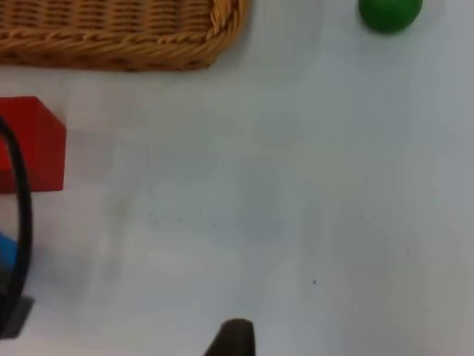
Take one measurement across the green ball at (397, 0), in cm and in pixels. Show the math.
Real size: about 4.3 cm
Endpoints: (358, 0), (422, 0)
Apparent size = 422 - 358 = 64 px
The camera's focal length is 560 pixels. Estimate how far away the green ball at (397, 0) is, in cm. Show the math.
Distance = focal length * real size / apparent size = 560 * 4.3 / 64 = 37.6 cm
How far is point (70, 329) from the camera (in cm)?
35.9
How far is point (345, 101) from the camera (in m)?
0.40
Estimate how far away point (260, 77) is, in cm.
40.9
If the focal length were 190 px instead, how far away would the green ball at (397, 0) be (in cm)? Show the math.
Distance = focal length * real size / apparent size = 190 * 4.3 / 64 = 12.8 cm
